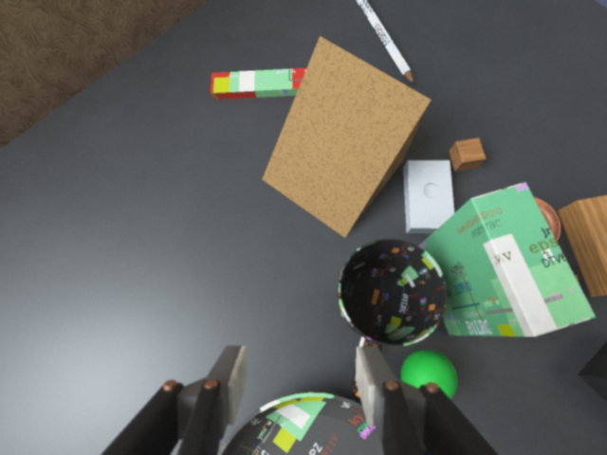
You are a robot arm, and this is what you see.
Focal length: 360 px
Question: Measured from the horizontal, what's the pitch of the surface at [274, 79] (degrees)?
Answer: 0

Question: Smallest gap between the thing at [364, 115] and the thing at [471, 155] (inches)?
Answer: 2

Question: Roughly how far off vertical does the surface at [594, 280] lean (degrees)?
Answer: 0

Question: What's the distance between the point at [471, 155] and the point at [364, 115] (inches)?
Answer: 5

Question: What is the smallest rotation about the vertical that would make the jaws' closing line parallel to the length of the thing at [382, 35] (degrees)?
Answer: 66

